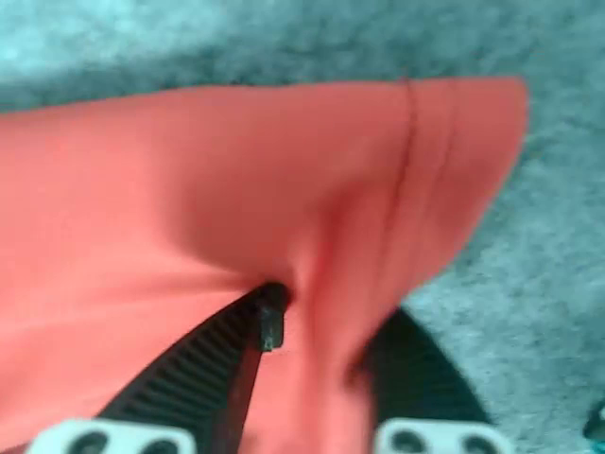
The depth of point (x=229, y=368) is 94 mm.
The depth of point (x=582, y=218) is 104 mm.
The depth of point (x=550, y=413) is 160 mm.
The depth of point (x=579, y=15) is 77 mm.
